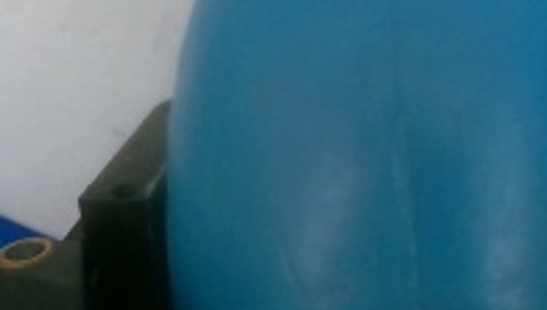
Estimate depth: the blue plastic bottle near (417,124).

It's about 0.065 meters away.

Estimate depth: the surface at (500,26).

It's about 0.067 meters away.

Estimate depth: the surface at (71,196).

It's about 0.257 meters away.

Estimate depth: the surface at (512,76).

It's about 0.065 meters away.

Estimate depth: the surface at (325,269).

It's about 0.064 meters away.

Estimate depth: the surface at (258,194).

It's about 0.069 meters away.

